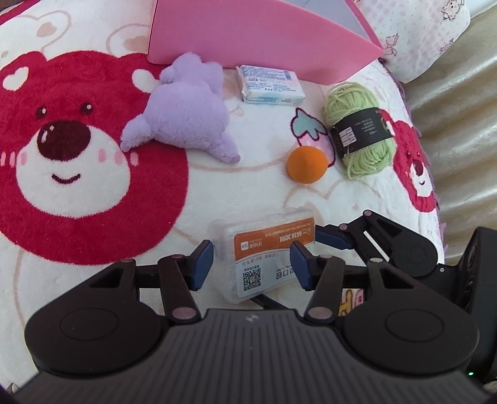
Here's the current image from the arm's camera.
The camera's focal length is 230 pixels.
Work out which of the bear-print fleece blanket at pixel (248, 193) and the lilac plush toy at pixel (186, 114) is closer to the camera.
lilac plush toy
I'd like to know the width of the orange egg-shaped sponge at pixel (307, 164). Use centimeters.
4.3
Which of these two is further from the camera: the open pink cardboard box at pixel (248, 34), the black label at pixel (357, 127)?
black label
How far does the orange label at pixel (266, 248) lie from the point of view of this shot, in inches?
6.1
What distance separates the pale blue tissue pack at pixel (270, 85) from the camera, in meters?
0.242
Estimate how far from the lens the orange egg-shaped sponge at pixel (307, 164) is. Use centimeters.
22.2
